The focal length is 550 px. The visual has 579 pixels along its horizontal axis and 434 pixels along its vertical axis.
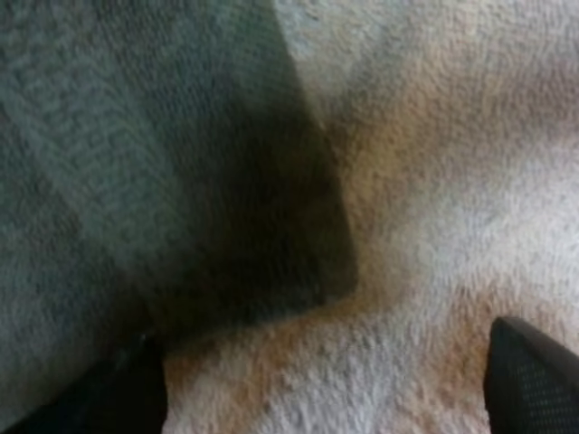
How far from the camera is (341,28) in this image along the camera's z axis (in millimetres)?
125

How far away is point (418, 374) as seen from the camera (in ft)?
0.435

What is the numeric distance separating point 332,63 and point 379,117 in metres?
0.016

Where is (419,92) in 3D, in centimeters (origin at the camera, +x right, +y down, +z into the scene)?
(2.6, -3.0, 12.5)

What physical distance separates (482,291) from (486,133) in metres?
0.036

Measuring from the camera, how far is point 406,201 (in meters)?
0.128

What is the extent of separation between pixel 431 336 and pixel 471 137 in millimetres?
47

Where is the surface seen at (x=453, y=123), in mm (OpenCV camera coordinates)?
(34, -23, 124)

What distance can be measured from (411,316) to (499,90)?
0.181 ft

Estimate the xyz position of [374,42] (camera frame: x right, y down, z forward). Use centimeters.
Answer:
(1.6, -4.1, 12.5)

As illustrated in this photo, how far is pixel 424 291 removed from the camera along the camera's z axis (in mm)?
130

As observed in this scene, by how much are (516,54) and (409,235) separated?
4.6cm

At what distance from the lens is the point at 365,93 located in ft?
0.417

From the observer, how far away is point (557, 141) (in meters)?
0.122

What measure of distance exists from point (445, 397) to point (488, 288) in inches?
1.11

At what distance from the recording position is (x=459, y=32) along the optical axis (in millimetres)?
122

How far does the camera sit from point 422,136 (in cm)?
12.6

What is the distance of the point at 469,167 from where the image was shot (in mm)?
125
